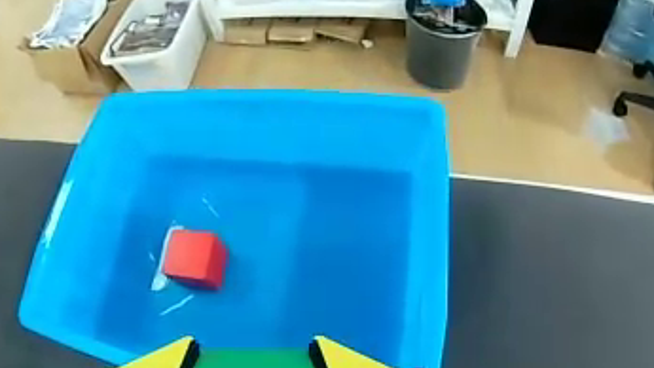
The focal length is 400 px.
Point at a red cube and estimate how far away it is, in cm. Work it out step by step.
Location: (194, 258)
Edges: (166, 252), (224, 264)
Size in the image = sqrt((224 - 166)^2 + (264 - 252)^2) = 59 px
Actual size: about 3.6 cm
Depth = focal length * actual size / size in the image = 400 * 3.6 / 59 = 24.4 cm
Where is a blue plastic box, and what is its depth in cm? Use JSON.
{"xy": [321, 190], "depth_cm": 27.0}
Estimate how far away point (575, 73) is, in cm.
111.3
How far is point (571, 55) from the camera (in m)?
1.15
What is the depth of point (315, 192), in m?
0.27
